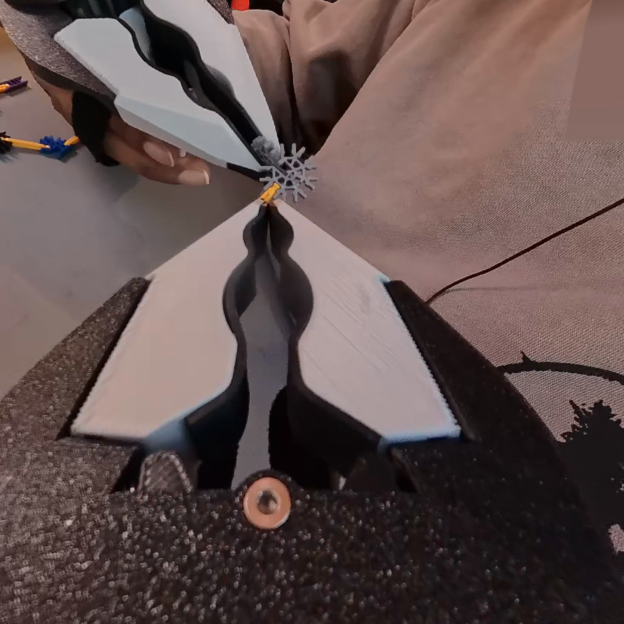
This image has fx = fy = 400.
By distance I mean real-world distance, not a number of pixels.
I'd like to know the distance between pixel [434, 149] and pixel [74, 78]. 7.7 inches
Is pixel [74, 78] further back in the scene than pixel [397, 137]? nope
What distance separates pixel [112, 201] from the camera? 9.2 inches
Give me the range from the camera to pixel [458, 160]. 9.0 inches
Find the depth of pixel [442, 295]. 8.8 inches
